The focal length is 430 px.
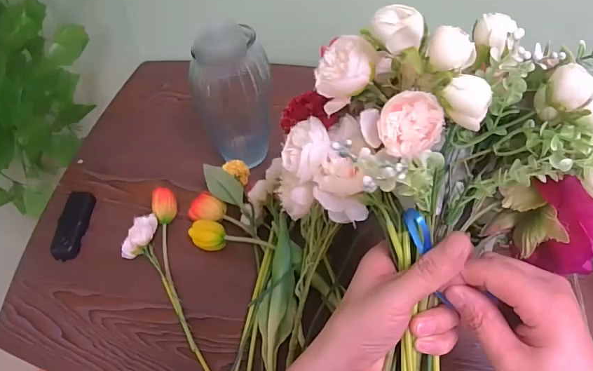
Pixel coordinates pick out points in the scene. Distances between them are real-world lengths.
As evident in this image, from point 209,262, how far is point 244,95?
20.4 centimetres

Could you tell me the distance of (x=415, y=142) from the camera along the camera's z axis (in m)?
0.210

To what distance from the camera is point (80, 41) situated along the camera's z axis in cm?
65.6

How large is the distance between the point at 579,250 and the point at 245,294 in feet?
1.179

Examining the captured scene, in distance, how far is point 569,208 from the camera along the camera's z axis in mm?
253

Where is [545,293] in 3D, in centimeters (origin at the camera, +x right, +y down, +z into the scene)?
(14.7, 6.3, 22.0)

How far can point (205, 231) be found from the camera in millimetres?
525

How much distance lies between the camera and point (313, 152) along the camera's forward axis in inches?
9.49

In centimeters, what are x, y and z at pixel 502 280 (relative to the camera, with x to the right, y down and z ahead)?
(12.4, 5.6, 23.5)

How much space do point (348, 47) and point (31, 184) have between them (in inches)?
29.37

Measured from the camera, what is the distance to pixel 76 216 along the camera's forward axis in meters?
0.583

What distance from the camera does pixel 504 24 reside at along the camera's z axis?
19.4cm

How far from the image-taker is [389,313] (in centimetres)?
26.9

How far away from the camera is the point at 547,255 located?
0.960 feet

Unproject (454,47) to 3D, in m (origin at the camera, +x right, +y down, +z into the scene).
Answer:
(0.073, -0.070, 0.194)
